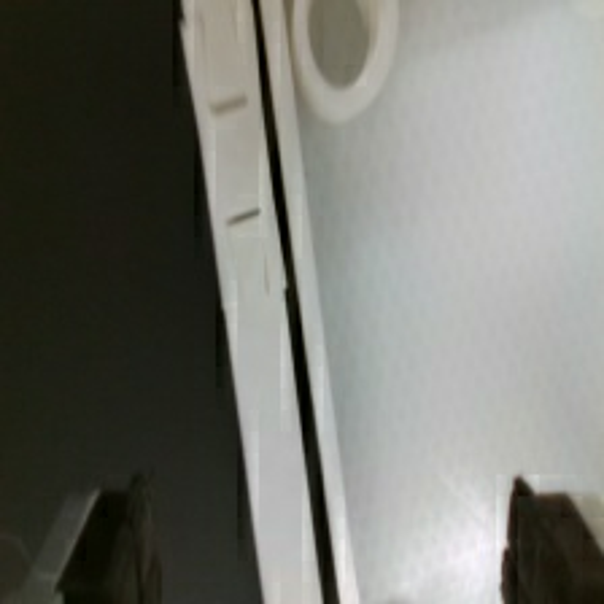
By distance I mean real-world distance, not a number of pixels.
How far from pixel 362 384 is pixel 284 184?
6.0 cm

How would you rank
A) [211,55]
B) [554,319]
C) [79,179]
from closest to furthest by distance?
1. [211,55]
2. [79,179]
3. [554,319]

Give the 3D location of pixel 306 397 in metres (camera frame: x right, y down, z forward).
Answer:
(0.000, 0.021, 0.155)

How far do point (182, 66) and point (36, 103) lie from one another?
0.052 metres

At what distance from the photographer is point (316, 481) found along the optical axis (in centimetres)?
15.8

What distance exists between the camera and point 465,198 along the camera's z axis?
17.0 centimetres

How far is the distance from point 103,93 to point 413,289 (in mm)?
125

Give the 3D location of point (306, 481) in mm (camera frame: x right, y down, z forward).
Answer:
(0, 37, 152)

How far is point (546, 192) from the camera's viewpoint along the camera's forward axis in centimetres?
17.2

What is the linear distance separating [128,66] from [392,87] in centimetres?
9.8

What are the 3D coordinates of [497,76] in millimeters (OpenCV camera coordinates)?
(74, -48, 166)

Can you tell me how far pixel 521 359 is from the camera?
179 millimetres

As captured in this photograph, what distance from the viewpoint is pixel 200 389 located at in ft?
0.552

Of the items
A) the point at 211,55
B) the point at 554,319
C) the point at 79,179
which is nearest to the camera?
the point at 211,55

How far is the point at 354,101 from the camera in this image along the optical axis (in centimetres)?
14.8

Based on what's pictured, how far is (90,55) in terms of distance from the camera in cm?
15.4

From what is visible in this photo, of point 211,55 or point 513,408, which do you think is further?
point 513,408

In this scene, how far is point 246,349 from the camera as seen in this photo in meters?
0.144

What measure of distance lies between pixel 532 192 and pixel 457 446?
6.6 centimetres

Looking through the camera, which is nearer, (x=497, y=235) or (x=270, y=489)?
(x=270, y=489)

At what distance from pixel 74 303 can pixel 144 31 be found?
6.3 centimetres

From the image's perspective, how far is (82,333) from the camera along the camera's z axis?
0.534ft
